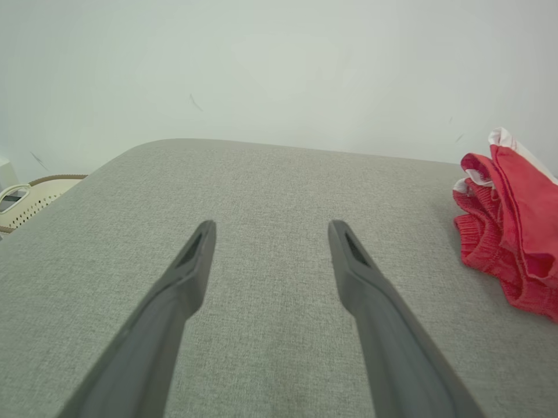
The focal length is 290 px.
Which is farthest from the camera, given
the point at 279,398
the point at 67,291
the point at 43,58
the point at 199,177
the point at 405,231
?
the point at 43,58

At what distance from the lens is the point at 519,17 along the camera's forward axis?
0.445 m

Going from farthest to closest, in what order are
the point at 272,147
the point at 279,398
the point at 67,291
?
the point at 272,147
the point at 67,291
the point at 279,398

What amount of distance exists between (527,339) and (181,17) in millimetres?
623

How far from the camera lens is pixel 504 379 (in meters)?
0.163

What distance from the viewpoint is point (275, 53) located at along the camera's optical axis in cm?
50.3

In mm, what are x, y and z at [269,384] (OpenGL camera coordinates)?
(-5, -97, -157)

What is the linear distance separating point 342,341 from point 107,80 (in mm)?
645

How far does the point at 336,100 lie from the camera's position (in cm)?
53.8

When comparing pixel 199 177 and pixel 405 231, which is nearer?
pixel 405 231

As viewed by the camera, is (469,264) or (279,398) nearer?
(279,398)

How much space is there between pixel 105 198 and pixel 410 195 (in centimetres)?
32.8

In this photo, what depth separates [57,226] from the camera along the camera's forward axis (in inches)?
10.10

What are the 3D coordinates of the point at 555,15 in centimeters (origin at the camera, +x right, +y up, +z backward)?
(45.3, 31.6, -43.9)

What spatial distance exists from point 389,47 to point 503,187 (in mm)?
378

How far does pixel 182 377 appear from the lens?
0.510ft

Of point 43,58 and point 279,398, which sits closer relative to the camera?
point 279,398

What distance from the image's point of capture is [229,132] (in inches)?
23.12

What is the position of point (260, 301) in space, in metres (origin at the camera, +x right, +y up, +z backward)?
(-0.013, -0.063, -0.194)

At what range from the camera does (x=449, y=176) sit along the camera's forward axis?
36.3cm

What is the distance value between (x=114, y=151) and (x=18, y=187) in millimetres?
275

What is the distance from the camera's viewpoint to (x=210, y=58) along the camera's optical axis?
0.516m

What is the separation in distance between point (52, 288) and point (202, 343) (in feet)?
0.411
